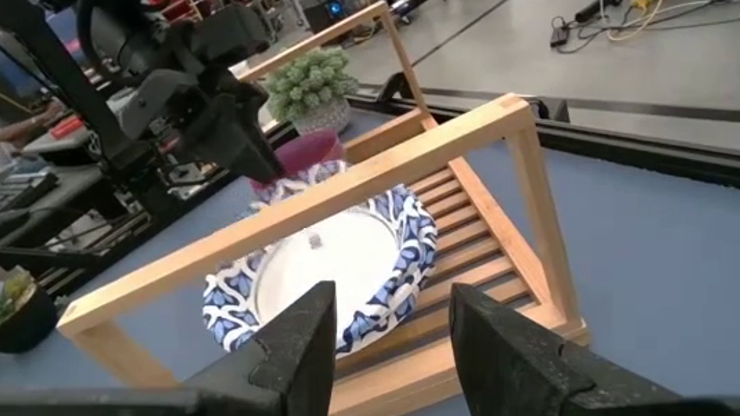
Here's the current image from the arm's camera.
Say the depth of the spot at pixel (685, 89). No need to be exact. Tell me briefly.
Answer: Somewhere near 2093 millimetres.
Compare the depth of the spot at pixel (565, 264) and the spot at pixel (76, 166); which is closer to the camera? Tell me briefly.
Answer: The spot at pixel (565, 264) is closer to the camera.
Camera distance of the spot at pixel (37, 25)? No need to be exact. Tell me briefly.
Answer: About 568 millimetres.
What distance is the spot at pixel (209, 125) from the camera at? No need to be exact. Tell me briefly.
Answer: About 359 millimetres.
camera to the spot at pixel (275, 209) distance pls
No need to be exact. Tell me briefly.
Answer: Its depth is about 214 millimetres.
